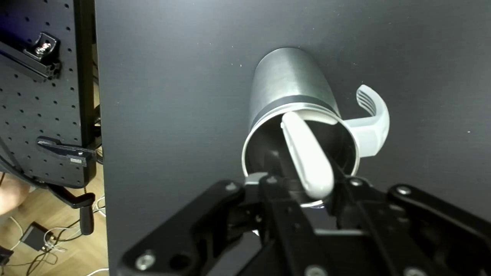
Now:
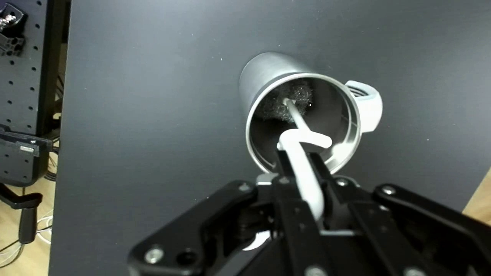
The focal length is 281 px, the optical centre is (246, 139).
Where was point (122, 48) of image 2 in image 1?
[146, 62]
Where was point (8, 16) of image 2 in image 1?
[44, 44]
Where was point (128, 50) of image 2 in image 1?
[151, 64]
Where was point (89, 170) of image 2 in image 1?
[130, 173]
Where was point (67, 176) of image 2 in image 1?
[111, 177]
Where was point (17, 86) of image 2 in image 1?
[61, 104]
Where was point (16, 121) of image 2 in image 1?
[64, 135]
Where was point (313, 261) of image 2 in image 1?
on the gripper
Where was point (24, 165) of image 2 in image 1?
[76, 171]
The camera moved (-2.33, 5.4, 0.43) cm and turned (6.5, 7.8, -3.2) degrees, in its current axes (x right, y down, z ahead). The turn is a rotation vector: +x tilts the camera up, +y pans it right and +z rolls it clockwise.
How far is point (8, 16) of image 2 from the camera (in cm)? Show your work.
Match in image 1: (44, 44)
Lens distortion: small
With the camera's turn undone = (44, 44) rotated by (-6.5, -7.8, 3.2) degrees = (-6, 57)
Disparity in y = 57 - 16 = 41 px
Pixels from centre = 57 - 139 = -82 px
Depth = (focal length × move down - pixels from centre × move ahead) / disparity = (281 × 5.4 - (-82) × 0.43) / 41 = (1517.4 - (-35.26)) / 41 = 1552.66 / 41 = 37.9 cm
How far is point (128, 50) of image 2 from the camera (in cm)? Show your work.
Match in image 1: (151, 64)
Lens distortion: small
With the camera's turn undone = (151, 64) rotated by (-6.5, -7.8, 3.2) degrees = (113, 88)
Disparity in y = 88 - 50 = 38 px
Pixels from centre = 88 - 139 = -51 px
Depth = (focal length × move down - pixels from centre × move ahead) / disparity = (281 × 5.4 - (-51) × 0.43) / 38 = (1517.4 - (-21.93)) / 38 = 1539.33 / 38 = 40.5 cm
